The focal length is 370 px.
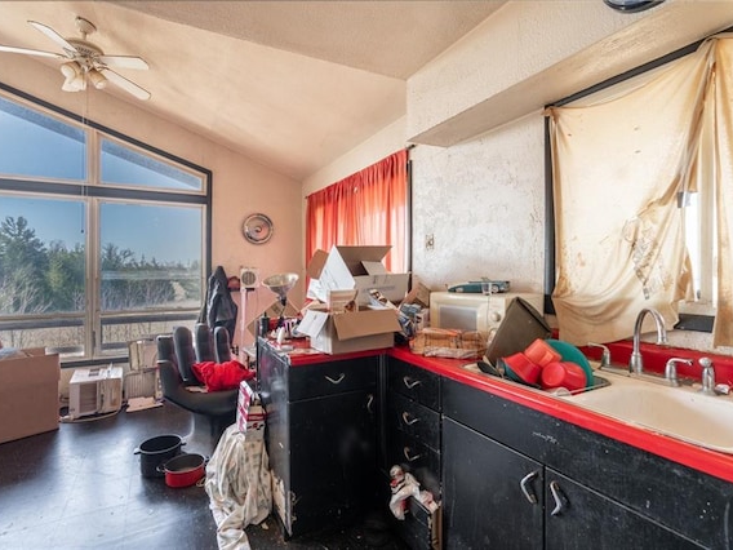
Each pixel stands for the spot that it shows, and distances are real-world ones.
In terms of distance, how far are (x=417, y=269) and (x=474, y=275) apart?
1.71 ft

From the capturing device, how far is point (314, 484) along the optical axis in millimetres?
1748

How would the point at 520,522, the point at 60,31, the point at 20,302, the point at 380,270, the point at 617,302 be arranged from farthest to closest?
1. the point at 20,302
2. the point at 60,31
3. the point at 380,270
4. the point at 617,302
5. the point at 520,522

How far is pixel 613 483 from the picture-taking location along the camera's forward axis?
37.6 inches

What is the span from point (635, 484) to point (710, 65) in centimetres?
124

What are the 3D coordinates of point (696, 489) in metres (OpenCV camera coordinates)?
(0.71, 0.46, 0.82)

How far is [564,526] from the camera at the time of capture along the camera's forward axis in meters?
1.06

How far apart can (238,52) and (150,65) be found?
1170 mm

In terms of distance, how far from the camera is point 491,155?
2.02 m

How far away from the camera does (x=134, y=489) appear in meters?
2.16

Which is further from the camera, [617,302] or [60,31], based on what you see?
[60,31]

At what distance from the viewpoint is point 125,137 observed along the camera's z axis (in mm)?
3948

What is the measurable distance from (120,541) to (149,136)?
3897 millimetres

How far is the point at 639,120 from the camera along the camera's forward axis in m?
1.40

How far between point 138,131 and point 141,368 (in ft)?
8.53

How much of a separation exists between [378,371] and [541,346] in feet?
2.62

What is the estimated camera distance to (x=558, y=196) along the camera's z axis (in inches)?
67.3

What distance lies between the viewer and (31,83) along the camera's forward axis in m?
3.55

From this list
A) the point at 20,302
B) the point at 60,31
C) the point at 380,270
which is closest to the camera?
the point at 380,270

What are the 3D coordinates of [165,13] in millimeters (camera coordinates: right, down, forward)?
(-816, -1061, 1459)

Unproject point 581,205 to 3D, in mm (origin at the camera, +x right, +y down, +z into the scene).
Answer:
(932, -301, 1629)

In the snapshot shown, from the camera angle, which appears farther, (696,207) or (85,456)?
(85,456)

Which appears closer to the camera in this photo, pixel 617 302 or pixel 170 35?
pixel 617 302
